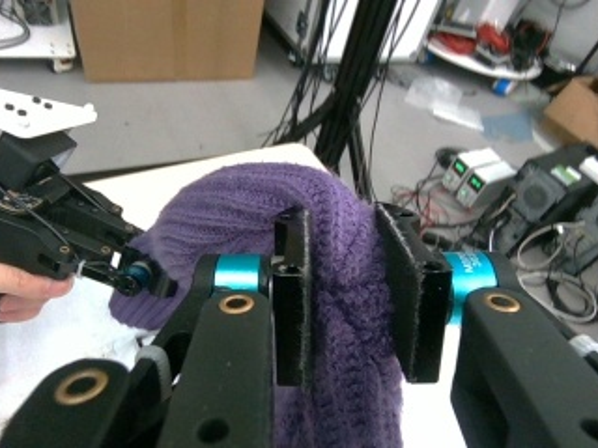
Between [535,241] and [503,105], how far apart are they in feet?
4.063

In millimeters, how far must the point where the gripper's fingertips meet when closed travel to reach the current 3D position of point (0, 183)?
211

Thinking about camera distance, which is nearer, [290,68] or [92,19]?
[92,19]

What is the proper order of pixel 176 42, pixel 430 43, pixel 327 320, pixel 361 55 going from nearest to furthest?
pixel 327 320 < pixel 361 55 < pixel 176 42 < pixel 430 43

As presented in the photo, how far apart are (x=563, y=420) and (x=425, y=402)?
373mm

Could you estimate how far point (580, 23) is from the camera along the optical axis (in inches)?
103.02

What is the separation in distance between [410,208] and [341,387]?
1565 millimetres

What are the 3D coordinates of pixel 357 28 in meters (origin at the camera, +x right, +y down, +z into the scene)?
(0.176, -0.586, 1.210)

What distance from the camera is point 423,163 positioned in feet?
5.972

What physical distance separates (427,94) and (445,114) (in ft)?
0.641

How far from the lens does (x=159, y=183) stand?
52.1 centimetres

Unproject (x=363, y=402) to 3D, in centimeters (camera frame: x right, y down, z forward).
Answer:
(1.4, 3.9, 8.9)

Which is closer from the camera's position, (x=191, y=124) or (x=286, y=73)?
(x=191, y=124)

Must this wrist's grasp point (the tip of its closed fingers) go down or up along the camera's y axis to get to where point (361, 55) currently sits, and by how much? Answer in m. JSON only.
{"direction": "up", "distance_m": 0.528}

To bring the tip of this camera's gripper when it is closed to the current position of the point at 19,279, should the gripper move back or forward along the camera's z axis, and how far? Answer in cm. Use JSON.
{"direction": "forward", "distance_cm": 11.9}

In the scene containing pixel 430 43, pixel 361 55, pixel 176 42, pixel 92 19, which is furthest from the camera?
pixel 430 43

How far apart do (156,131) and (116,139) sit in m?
0.148

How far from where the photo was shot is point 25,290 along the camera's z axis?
0.764 ft

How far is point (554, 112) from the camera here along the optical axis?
2.179m

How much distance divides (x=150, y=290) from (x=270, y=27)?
7.929ft

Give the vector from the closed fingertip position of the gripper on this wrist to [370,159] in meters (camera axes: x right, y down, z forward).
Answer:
(0.297, -0.281, 1.618)

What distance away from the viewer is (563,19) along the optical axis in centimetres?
268.9

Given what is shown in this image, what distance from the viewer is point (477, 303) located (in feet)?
0.227

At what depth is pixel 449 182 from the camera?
5.545 ft

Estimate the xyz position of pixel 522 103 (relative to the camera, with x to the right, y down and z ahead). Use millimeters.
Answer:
(1381, -746, 2489)

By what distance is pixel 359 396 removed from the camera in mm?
89

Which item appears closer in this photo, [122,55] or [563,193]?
[563,193]
